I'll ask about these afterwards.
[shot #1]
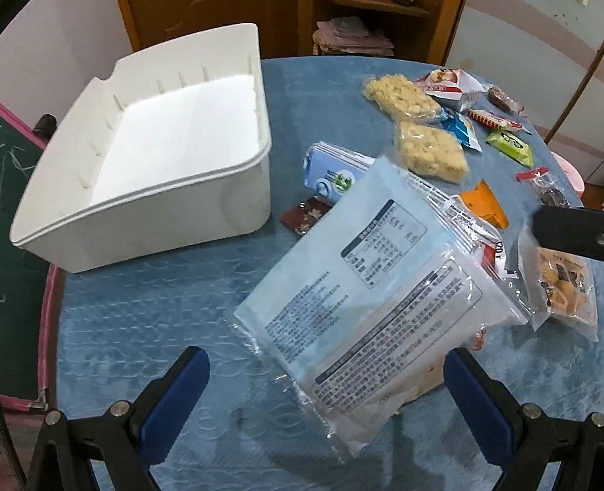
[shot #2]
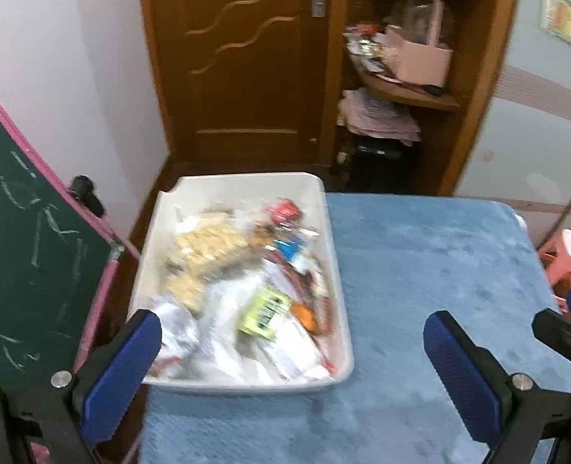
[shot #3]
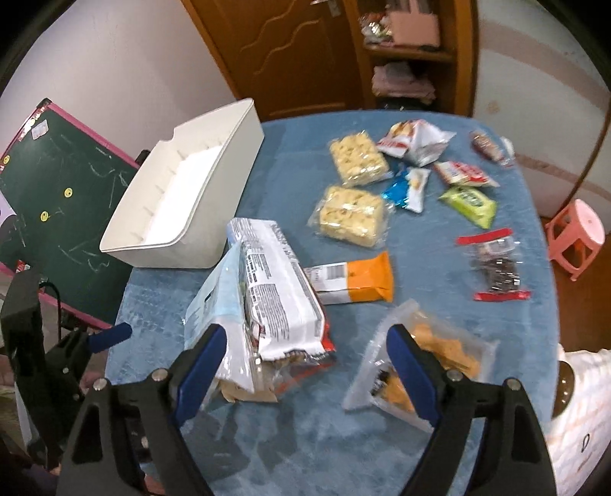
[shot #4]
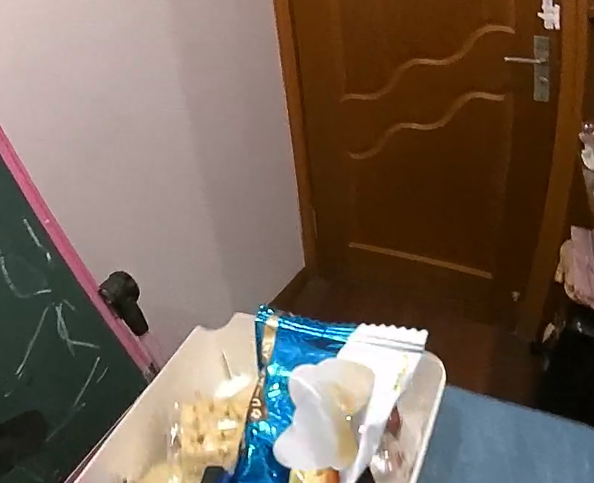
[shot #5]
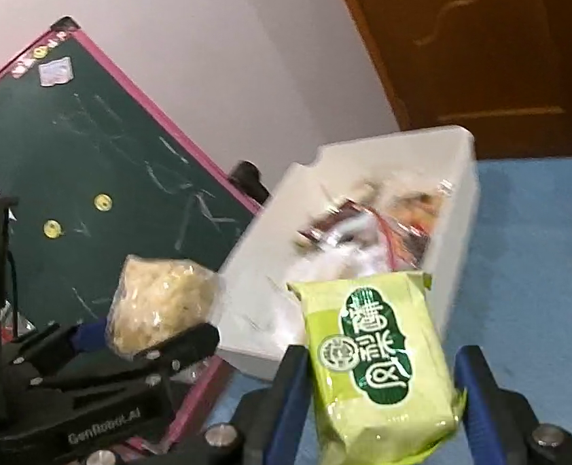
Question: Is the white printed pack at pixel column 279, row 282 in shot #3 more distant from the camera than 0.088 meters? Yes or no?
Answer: Yes

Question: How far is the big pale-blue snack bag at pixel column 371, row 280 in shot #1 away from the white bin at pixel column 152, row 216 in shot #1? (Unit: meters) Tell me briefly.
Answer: Just about 0.15 meters.

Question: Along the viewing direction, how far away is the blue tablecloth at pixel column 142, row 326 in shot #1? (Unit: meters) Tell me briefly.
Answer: Around 0.19 meters.

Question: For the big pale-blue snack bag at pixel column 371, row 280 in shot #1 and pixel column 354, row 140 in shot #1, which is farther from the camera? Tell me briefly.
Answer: I think pixel column 354, row 140 in shot #1.

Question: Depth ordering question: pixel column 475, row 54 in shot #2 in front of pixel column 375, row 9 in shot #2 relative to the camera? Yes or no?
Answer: Yes

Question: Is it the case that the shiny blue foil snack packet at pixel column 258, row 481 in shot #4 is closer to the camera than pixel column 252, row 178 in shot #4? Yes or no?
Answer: Yes

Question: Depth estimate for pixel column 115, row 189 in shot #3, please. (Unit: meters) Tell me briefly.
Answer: Roughly 0.51 meters.

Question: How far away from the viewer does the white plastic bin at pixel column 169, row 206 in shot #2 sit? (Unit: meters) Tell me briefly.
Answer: I'd estimate 0.47 meters.

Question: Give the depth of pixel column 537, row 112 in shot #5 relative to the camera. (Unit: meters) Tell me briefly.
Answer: 1.30 meters or so.

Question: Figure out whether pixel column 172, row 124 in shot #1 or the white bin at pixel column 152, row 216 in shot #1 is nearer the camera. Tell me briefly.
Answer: I'd say the white bin at pixel column 152, row 216 in shot #1.

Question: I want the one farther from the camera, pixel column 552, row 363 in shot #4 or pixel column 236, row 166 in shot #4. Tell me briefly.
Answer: Probably pixel column 236, row 166 in shot #4.

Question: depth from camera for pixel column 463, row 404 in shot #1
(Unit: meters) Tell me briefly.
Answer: About 0.08 meters from the camera.

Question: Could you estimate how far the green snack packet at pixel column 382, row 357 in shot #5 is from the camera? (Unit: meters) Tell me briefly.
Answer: The depth is 0.10 meters.

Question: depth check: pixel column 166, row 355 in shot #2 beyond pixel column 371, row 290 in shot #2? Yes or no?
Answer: No

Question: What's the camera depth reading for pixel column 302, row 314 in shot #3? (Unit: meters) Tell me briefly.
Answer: Close to 0.17 meters.

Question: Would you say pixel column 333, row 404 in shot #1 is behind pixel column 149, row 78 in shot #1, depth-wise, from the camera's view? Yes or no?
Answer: No

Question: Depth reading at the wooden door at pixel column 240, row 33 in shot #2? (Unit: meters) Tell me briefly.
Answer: Estimated at 1.18 meters.

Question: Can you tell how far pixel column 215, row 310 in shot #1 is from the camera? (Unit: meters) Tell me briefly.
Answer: I'd estimate 0.20 meters.

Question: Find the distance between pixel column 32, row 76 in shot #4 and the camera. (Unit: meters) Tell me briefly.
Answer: I'd estimate 0.70 meters.

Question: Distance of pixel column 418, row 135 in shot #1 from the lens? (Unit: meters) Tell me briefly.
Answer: Roughly 0.25 meters from the viewpoint.

